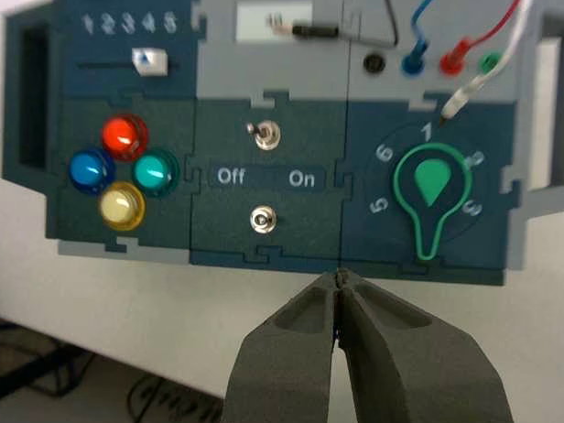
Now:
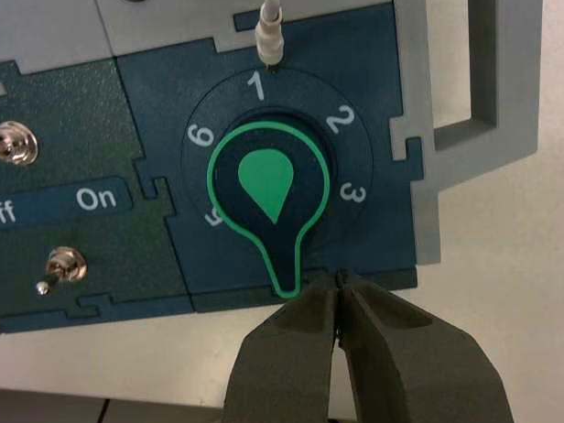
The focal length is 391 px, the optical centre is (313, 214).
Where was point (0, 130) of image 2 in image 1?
[264, 125]
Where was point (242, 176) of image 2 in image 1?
[417, 173]
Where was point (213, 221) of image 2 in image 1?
[375, 208]
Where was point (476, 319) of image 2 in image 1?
[524, 376]
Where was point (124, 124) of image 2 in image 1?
[338, 138]
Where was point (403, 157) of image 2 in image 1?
[506, 191]
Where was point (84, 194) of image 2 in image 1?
[295, 175]
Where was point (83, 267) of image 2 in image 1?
[274, 224]
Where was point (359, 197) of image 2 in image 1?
[475, 211]
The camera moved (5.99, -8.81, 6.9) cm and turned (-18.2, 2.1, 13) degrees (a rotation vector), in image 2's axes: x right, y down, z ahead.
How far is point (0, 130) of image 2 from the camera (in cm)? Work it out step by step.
Match in image 1: (264, 125)
Lens distortion: small
Without the rotation = (264, 125) rotated by (18.2, -2.1, -13) degrees = (205, -3)
Parallax in x = 205 − 0 = 205 px
Pixels from centre = 205 − 313 = -108 px
Depth = (focal length × move right − pixels from centre × move ahead) ÷ parallax = (391 × 5.99 − (-108) × 6.9) ÷ 205 = (2342.09 − (-745.2)) ÷ 205 = 3087.29 ÷ 205 = 15.1 cm
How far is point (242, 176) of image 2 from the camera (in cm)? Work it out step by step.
Match in image 1: (417, 173)
Lens distortion: small
Without the rotation = (417, 173) rotated by (18.2, -2.1, -13) degrees = (383, 17)
Parallax in y = 17 − 176 = -159 px
Pixels from centre = 17 − 214 = -197 px
Depth = (focal length × move down − pixels from centre × move ahead) ÷ parallax = (391 × (-8.81) − (-197) × 6.9) ÷ (-159) = (-3444.71 − (-1359.3)) ÷ (-159) = -2085.41 ÷ (-159) = 13.1 cm
